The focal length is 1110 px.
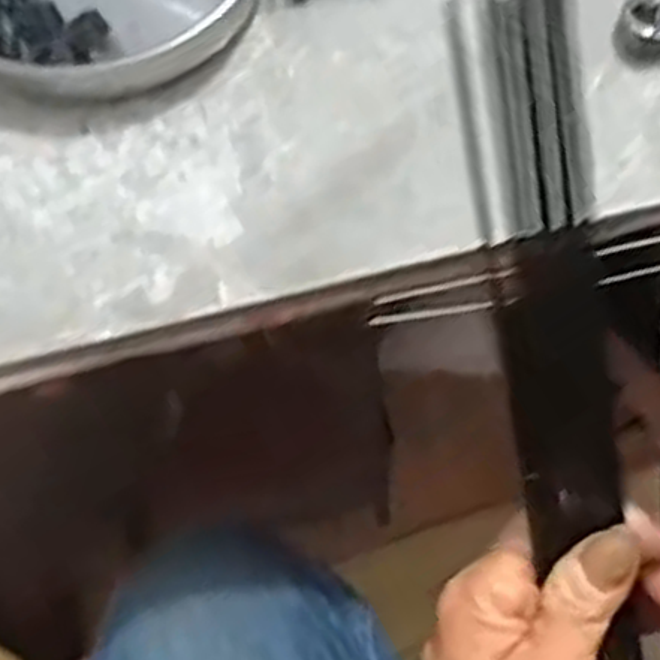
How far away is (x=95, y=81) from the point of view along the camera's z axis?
0.437 m

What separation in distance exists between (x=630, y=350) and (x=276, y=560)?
69.3cm

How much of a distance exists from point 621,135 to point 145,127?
0.188m

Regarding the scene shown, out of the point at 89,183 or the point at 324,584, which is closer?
the point at 89,183

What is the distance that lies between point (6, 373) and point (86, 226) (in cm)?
5.9

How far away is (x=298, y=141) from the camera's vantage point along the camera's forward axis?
440 mm

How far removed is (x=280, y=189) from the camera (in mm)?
428

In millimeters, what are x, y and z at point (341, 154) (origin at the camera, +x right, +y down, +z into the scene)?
(5, -69, 436)

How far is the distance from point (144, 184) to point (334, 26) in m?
0.107

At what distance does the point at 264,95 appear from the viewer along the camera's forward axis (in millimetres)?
448

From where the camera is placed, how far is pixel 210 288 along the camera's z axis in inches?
16.16

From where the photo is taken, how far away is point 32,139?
0.441 m

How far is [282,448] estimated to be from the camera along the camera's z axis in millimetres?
1058

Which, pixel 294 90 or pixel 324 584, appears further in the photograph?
pixel 324 584

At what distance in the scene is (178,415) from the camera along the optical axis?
1.059 meters

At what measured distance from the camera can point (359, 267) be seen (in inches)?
16.31

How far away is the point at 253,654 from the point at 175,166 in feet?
0.786

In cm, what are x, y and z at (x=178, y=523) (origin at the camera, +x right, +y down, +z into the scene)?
(-13.6, 17.4, 108.0)

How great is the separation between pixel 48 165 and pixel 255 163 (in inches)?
3.06

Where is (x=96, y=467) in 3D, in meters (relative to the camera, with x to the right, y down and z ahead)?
(-0.208, 0.121, 1.069)
